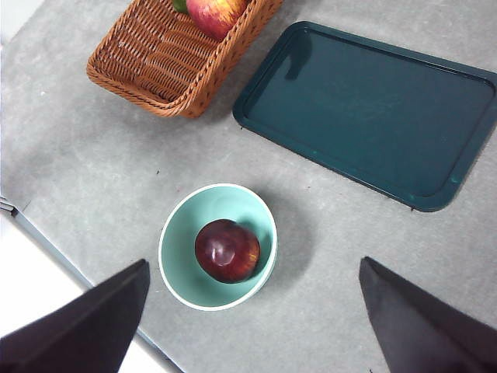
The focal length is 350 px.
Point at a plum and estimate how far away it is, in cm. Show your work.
Pixel: (227, 249)
Opposite edges: (196, 236), (255, 266)
Apparent size = sqrt((255 - 196)^2 + (266 - 236)^2) = 66 px
True size: about 6.4 cm
Distance from the camera = focal length * true size / apparent size = 350 * 6.4 / 66 = 33.9 cm
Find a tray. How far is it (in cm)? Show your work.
Pixel: (373, 116)
Opposite edges: (269, 52), (480, 153)
Apparent size = sqrt((480 - 269)^2 + (153 - 52)^2) = 234 px
True size: about 27.2 cm
Distance from the camera = focal length * true size / apparent size = 350 * 27.2 / 234 = 40.7 cm
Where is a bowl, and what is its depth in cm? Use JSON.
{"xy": [178, 280], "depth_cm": 35.2}
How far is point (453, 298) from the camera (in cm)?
30.2
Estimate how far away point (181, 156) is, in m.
0.450
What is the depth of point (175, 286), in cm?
34.5
